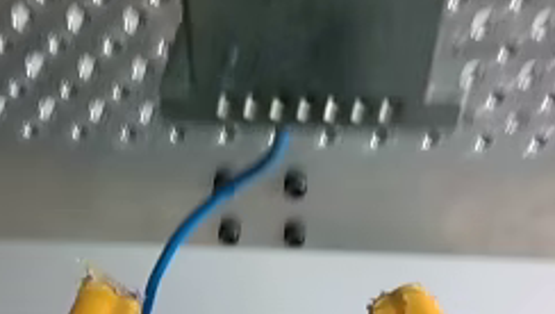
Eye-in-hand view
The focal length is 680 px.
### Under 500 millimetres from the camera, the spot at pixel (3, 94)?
Yes.

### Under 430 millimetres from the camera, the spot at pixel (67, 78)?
Yes.

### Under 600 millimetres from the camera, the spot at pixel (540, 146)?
Yes.

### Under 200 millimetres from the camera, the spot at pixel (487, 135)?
No.

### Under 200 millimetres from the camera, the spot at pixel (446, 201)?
No.

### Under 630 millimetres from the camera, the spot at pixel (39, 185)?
Yes.

